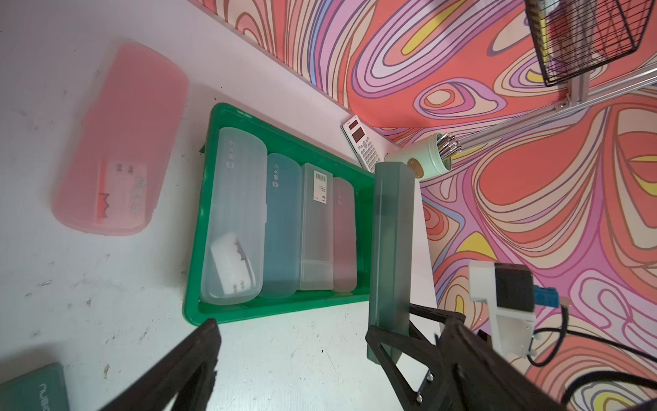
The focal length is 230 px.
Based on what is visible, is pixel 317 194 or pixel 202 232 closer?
pixel 202 232

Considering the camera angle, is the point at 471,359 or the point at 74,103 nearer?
the point at 471,359

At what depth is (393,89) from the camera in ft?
1.95

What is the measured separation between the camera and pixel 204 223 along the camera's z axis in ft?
0.82

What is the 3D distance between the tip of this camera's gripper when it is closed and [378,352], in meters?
0.17

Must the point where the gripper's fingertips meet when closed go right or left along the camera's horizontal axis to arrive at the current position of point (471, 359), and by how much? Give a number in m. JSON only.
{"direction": "right", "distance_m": 0.046}

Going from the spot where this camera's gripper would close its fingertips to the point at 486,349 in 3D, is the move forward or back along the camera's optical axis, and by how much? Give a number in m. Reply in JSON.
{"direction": "back", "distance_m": 0.022}

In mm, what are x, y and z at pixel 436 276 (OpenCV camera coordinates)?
(375, 245, 806)

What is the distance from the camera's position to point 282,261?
35.4cm

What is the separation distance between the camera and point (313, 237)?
0.40m

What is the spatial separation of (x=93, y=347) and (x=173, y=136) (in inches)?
8.65

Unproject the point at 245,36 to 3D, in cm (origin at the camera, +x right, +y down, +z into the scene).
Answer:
(-16.1, -29.7, 43.9)

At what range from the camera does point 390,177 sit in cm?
25.1

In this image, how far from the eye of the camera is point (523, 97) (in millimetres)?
629

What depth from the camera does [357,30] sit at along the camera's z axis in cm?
45.4

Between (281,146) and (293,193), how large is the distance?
7.6 cm

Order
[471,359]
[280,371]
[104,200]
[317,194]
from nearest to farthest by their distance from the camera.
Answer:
[471,359] → [104,200] → [280,371] → [317,194]

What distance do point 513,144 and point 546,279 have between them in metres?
0.38

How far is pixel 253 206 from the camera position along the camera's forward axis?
12.54 inches

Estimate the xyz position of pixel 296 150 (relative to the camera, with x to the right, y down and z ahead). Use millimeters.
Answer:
(-56, -81, 391)

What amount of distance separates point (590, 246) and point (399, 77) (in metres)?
0.60

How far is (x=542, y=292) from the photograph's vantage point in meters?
0.20

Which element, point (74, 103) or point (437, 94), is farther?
point (437, 94)

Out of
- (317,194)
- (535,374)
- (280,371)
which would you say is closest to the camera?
(280,371)

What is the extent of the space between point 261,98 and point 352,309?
419mm

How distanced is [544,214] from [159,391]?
33.63 inches

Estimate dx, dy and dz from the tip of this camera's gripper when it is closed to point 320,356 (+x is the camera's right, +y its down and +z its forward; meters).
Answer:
(-0.015, 0.193, 0.291)
